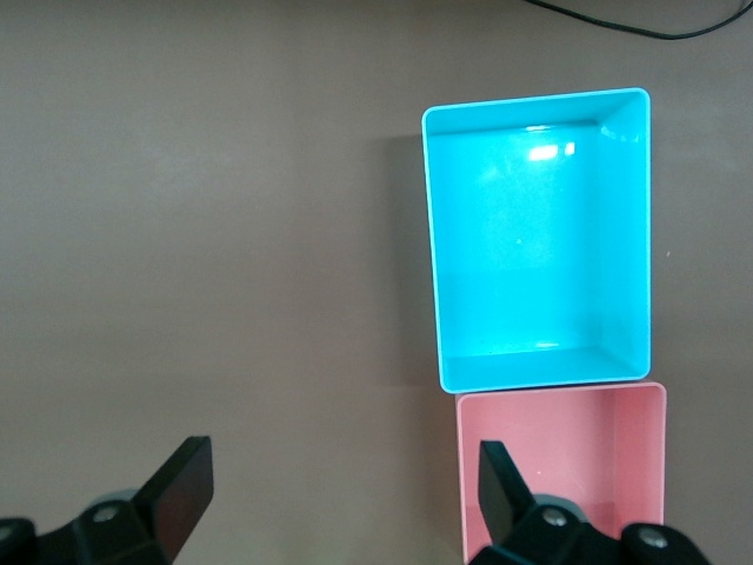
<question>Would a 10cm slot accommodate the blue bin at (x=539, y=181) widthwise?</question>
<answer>no</answer>
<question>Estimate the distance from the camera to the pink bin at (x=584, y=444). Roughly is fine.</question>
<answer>Roughly 63cm from the viewpoint.</answer>
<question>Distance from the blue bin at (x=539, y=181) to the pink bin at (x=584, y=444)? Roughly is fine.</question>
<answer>Approximately 37cm.</answer>
